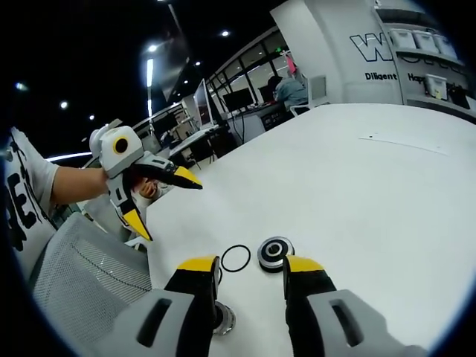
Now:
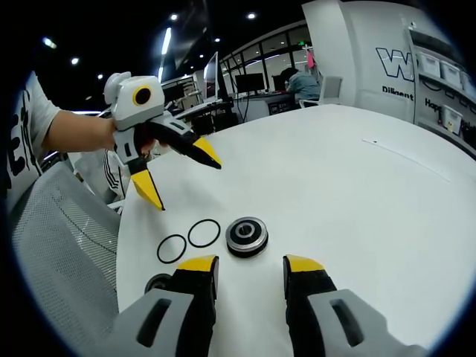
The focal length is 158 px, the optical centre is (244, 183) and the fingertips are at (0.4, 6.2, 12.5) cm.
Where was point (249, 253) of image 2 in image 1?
[279, 268]
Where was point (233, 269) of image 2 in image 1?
[268, 283]
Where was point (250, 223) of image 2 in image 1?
[277, 242]
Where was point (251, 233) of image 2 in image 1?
[279, 251]
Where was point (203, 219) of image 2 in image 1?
[232, 246]
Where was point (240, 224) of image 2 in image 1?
[269, 245]
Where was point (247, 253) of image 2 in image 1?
[278, 268]
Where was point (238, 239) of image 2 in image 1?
[269, 258]
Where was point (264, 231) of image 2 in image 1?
[290, 247]
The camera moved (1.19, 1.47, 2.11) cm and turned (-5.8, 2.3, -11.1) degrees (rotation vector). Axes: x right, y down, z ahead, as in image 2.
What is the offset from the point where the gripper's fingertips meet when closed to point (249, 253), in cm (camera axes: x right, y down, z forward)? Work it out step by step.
In image 1: (279, 268)
Lens distortion: too large to triangulate
Depth by eye ≈ 13.6 cm
Right of the camera ≈ 0.4 cm
Down from the camera ≈ 6.5 cm
Offset = (right, down, depth) - fingertips = (0.4, 6.5, 13.6) - (0.4, 6.2, 12.5) = (0.0, 0.3, 1.1) cm
Would closing now pinch that exact spot? maybe
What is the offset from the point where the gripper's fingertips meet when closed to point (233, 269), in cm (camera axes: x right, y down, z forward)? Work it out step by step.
In image 1: (268, 283)
Lens distortion: too large to triangulate
Depth by eye ≈ 13.3 cm
Right of the camera ≈ -1.1 cm
Down from the camera ≈ 8.2 cm
Offset = (right, down, depth) - fingertips = (-1.1, 8.2, 13.3) - (0.4, 6.2, 12.5) = (-1.5, 2.0, 0.8) cm
Would closing now pinch that exact spot? no
